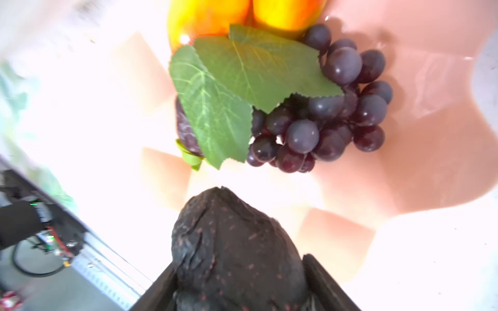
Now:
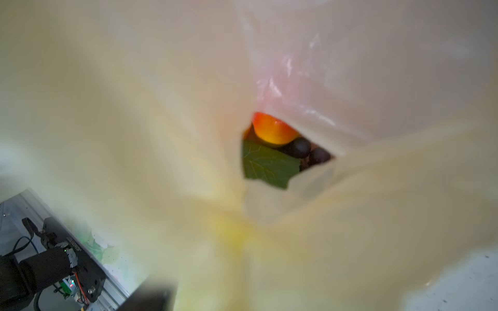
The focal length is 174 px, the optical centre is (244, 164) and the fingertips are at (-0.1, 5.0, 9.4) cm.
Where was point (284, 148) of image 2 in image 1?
[299, 37]
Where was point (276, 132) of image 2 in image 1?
[290, 4]
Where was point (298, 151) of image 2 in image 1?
[316, 42]
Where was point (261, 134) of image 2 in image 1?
[265, 12]
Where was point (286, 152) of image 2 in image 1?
[302, 41]
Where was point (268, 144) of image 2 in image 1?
[276, 30]
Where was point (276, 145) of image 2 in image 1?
[287, 32]
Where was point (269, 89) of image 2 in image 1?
out of view
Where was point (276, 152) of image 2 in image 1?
[287, 40]
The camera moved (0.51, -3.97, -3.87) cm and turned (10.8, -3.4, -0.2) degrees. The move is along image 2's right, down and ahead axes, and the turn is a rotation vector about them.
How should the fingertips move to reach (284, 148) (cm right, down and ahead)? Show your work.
Same point in image 1: (299, 37)
Lens distortion: small
Without the rotation = (299, 37) rotated by (-10.8, 3.4, 0.2) degrees = (304, 80)
Shift in y = 80 − 148 = -68 px
Pixels from centre = 80 − 164 = -84 px
Depth = (focal length × move down − pixels from centre × move ahead) / shift = (174 × (-3.97) − (-84) × (-3.87)) / (-68) = (-690.78 − 325.08) / (-68) = -1015.86 / (-68) = 14.9 cm
Right of the camera = (x − centre x) × depth / focal length = (284 − 244) × 14.9 / 174 = 3.4 cm
Down from the camera = (y − centre y) × depth / focal length = (148 − 164) × 14.9 / 174 = -1.4 cm
From the fingertips = (right, down, depth) − fingertips = (3.4, -1.4, 14.9) − (-0.1, 5.0, 9.4) = (3.5, -6.4, 5.5) cm
If I closed now, would that point be between the fingertips? no
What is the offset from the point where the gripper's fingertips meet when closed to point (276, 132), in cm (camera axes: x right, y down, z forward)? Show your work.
Same point in image 1: (290, 4)
Lens distortion: small
Without the rotation = (290, 4) rotated by (-10.8, 3.4, 0.2) degrees = (295, 54)
Shift in y = 54 − 132 = -78 px
Pixels from centre = 54 − 164 = -110 px
Depth = (focal length × move down − pixels from centre × move ahead) / shift = (174 × (-3.97) − (-110) × (-3.87)) / (-78) = (-690.78 − 425.7) / (-78) = -1116.48 / (-78) = 14.3 cm
Right of the camera ≈ 2.7 cm
Down from the camera ≈ -2.5 cm
From the fingertips = (right, down, depth) − fingertips = (2.7, -2.5, 14.3) − (-0.1, 5.0, 9.4) = (2.8, -7.5, 4.9) cm
If I closed now, would that point be between the fingertips? no
